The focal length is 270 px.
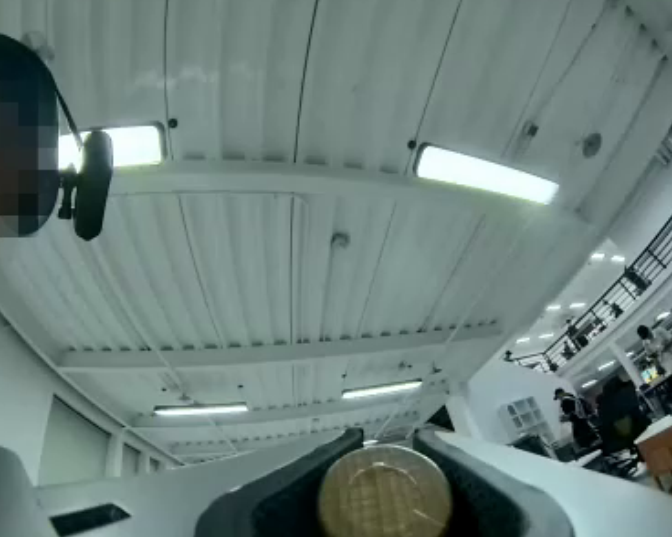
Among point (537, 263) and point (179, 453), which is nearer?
point (537, 263)

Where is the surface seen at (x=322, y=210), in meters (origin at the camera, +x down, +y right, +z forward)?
(-0.395, -0.098, 1.894)

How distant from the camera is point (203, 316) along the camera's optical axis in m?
2.415

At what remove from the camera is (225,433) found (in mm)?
4480

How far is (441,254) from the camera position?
2335mm

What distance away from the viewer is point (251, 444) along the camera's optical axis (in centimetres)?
498.7

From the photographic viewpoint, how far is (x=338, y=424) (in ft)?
16.757

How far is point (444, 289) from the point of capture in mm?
2691

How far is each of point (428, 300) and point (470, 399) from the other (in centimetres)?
302.2

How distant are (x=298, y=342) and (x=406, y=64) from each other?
2606 millimetres

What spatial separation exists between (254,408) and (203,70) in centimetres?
415.2

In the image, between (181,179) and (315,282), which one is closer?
(181,179)

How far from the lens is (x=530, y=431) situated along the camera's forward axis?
395.5 centimetres

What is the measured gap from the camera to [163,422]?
11.934 feet

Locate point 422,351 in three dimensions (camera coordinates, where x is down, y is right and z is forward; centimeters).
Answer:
(115.4, 118.4, 354.1)

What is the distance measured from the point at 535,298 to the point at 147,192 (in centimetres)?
385.4

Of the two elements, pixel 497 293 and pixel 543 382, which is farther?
pixel 543 382

